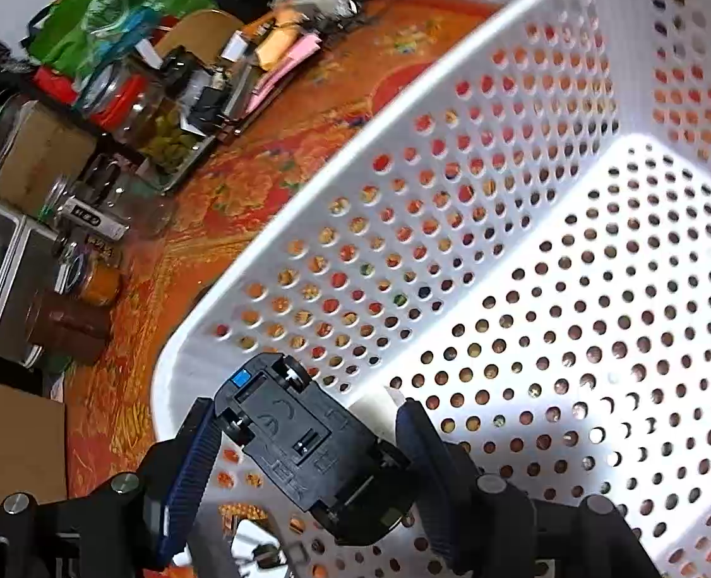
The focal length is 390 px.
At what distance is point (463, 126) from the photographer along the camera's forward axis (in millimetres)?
148

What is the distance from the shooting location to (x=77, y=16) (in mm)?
584

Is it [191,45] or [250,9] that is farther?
[250,9]

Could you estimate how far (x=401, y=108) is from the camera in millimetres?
137

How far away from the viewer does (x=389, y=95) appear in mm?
340

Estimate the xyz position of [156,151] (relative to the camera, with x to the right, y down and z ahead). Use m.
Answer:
(-0.270, -0.196, 0.465)

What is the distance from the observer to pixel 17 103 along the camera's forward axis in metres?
0.564

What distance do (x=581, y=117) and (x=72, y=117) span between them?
102.9cm

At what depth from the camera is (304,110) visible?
0.405 meters

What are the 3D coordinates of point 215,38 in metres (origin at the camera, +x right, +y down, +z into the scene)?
(-0.309, -0.602, 0.740)

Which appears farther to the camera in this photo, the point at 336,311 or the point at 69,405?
the point at 69,405

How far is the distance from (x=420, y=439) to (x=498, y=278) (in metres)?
0.142

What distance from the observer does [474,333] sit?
20.8 cm

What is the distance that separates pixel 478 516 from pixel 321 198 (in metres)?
0.119

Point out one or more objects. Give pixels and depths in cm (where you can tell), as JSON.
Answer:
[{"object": "black toy car", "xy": [312, 437], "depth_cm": 10.2}, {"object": "white perforated basket", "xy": [603, 54]}]

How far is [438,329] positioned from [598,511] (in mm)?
161

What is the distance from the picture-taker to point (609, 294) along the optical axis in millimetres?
174

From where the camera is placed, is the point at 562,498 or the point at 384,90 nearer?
the point at 562,498
